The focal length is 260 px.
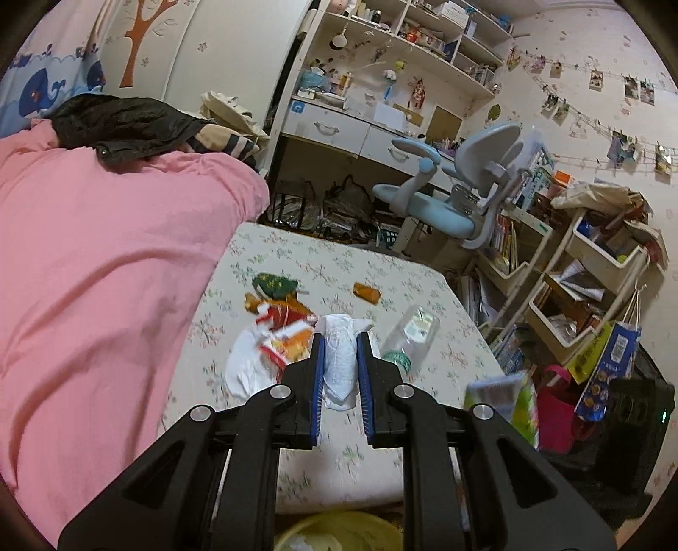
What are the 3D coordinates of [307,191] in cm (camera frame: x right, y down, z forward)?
(-20.4, -56.9, 169.9)

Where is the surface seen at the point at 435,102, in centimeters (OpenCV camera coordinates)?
(73.3, -128.7, 153.0)

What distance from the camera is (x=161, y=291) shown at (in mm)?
249

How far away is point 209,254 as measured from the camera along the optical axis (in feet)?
1.281

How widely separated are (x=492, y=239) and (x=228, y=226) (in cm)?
107.2

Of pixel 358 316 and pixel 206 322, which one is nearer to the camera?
pixel 206 322

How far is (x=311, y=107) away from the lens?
42.69 inches

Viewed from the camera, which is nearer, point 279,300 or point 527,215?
point 279,300

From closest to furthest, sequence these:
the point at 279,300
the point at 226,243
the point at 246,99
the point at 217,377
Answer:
the point at 217,377 < the point at 279,300 < the point at 226,243 < the point at 246,99

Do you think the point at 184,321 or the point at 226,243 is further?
the point at 226,243

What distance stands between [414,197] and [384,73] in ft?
3.932

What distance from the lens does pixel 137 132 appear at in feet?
1.674

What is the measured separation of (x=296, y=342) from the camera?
0.258 m

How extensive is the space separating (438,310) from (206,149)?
77.1 centimetres

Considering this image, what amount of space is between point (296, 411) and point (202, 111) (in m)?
1.248

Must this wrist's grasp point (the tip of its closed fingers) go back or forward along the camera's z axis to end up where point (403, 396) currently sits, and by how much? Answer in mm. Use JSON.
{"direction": "back", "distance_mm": 59}

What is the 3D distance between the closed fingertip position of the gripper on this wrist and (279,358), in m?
0.124

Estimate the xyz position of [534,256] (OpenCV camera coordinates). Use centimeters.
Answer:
(76.7, -7.3, 79.9)

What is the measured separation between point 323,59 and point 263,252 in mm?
1629

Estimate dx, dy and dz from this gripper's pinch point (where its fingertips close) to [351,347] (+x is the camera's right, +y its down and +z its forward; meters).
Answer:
(0.006, -0.004, -0.023)

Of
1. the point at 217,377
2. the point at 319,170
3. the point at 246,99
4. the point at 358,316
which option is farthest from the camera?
the point at 319,170

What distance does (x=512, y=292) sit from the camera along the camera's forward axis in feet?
2.903

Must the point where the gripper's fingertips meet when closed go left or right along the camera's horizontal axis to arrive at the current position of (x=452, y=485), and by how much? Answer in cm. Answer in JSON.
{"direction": "right", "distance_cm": 2.6}

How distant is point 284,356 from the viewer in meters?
0.238

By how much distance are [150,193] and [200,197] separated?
0.115 meters

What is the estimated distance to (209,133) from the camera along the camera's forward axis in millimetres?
658

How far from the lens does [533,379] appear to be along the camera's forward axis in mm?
714
